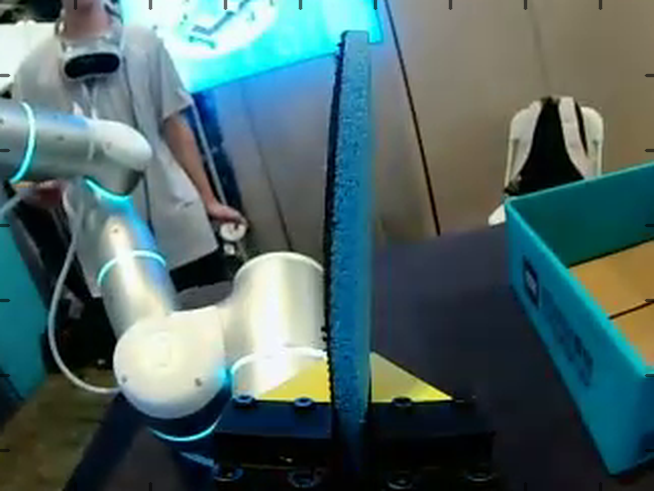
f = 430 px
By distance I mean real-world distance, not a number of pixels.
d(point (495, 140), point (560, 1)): 2.4 feet
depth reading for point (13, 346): 6.5 feet
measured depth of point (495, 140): 5.9 feet
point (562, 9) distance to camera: 4.8 feet
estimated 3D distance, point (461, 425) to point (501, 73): 6.3 feet
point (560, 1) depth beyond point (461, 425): 4.5 feet
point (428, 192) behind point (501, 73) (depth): 1.0 feet
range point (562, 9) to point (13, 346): 11.1 feet
